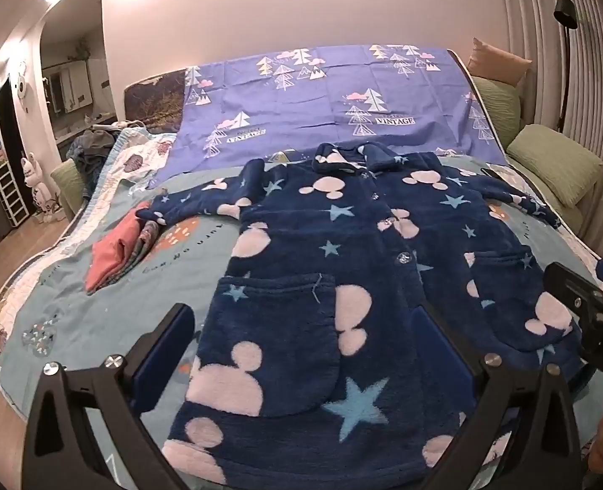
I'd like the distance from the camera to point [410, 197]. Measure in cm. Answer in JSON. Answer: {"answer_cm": 40.7}
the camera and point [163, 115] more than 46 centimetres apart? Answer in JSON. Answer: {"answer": true}
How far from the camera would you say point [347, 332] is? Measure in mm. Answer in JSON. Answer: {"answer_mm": 216}
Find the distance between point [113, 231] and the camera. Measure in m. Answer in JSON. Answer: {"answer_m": 0.585}
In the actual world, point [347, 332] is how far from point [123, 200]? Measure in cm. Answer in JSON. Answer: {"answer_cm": 97.5}
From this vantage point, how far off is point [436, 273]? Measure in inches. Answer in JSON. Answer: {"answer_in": 10.3}
